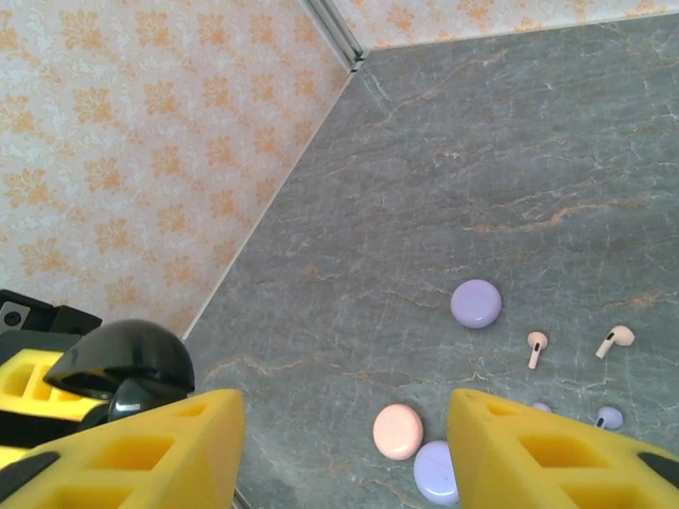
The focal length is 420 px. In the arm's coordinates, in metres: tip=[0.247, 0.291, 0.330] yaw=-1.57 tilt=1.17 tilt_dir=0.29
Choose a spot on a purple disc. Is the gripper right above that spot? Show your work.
Purple disc: pixel (474, 301)
Spot straight below the gripper: (577, 505)
Offset right in the image ~ -0.038 m
Offset up in the image ~ 0.171 m
Image right, in the arm's axes = (cos(yaw), sin(yaw)) = (cos(-1.57), sin(-1.57)) = (0.001, -1.000)
Image up, in the arm's axes = (-sin(yaw), cos(yaw)) = (1.000, 0.001)
Move = offset right * image right + offset up * image up = -0.038 * (0.001, -1.000) + 0.171 * (1.000, 0.001) = (0.171, 0.038) m
New position = tip + move = (0.247, 0.291) + (0.171, 0.038) = (0.418, 0.329) m
Length of the move = sqrt(0.171**2 + 0.038**2) = 0.175 m
Lined up (within 0.02 m)? 0.175 >= 0.02, so no
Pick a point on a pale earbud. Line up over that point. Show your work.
Pale earbud: pixel (621, 334)
Spot straight below the gripper: (577, 505)
Offset right in the image ~ 0.069 m
Offset up in the image ~ 0.113 m
Image right, in the arm's axes = (cos(yaw), sin(yaw)) = (cos(-1.57), sin(-1.57)) = (0.001, -1.000)
Image up, in the arm's axes = (-sin(yaw), cos(yaw)) = (1.000, 0.001)
Move = offset right * image right + offset up * image up = 0.069 * (0.001, -1.000) + 0.113 * (1.000, 0.001) = (0.113, -0.069) m
New position = tip + move = (0.247, 0.291) + (0.113, -0.069) = (0.360, 0.222) m
Length of the move = sqrt(0.113**2 + (-0.069)**2) = 0.132 m
Lined up before the move (within 0.02 m)? 0.132 >= 0.02, so no
